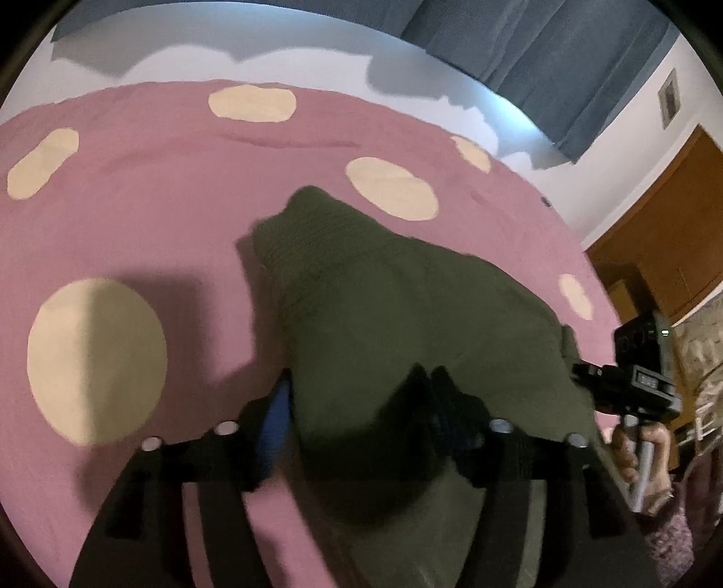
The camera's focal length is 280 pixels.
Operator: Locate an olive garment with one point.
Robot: 406,317
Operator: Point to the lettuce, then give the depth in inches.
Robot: I'd need a view that shows the lettuce, and this one doesn't.
